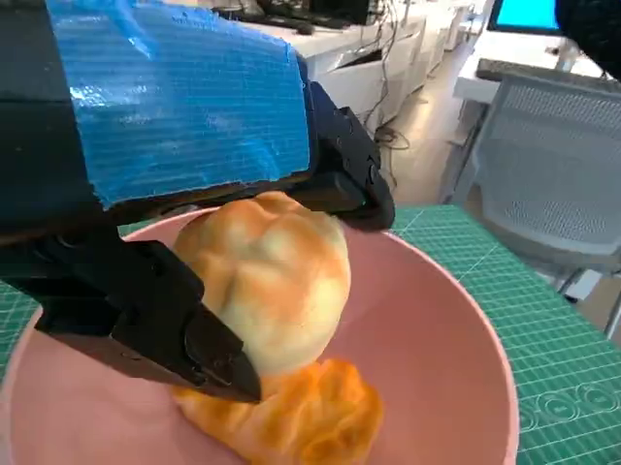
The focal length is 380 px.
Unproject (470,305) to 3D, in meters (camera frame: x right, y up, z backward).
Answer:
(0.080, -0.035, -0.189)

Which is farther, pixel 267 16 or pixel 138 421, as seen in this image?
pixel 267 16

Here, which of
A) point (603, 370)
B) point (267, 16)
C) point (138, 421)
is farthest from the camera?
point (267, 16)

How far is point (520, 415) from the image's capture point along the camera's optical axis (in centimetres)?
24.7

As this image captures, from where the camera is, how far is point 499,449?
133mm

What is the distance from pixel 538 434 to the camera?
0.777 feet

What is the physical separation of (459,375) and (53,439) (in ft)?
0.55

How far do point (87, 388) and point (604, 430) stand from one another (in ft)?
1.00

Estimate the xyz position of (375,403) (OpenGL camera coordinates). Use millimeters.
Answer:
(32, -81, -181)

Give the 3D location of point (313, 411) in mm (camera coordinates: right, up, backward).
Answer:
(2, -81, -173)

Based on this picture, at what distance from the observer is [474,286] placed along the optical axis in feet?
1.17

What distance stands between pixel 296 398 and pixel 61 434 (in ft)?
0.30

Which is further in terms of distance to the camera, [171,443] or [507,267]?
[507,267]

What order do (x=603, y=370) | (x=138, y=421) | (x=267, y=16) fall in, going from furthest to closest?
(x=267, y=16) → (x=603, y=370) → (x=138, y=421)

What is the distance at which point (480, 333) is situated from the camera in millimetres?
176

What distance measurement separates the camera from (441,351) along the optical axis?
0.638 feet

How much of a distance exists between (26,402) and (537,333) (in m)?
0.34

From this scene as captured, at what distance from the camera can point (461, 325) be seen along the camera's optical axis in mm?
190

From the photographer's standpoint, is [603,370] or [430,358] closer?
[430,358]

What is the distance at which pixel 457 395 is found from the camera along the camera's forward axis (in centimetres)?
17.2

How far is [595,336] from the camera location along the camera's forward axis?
316mm

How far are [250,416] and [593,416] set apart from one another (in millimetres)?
234

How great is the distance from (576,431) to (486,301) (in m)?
0.12
